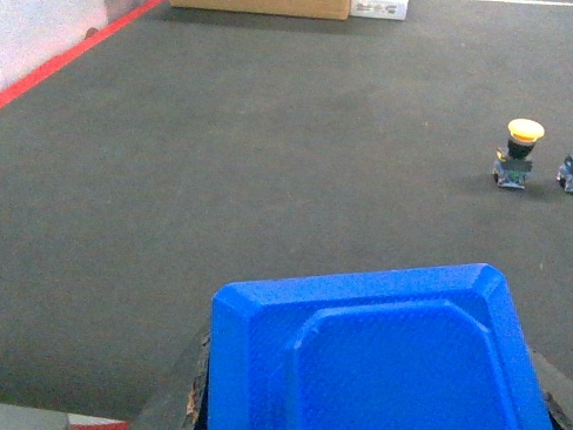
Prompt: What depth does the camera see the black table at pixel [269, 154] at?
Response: 63.3cm.

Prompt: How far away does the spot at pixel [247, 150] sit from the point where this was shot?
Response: 64.2cm.

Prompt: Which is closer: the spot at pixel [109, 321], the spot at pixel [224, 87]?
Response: The spot at pixel [109, 321].

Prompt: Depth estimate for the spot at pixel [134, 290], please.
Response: 43.8cm.

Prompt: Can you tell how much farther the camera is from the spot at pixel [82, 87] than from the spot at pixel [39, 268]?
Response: 34.8cm.

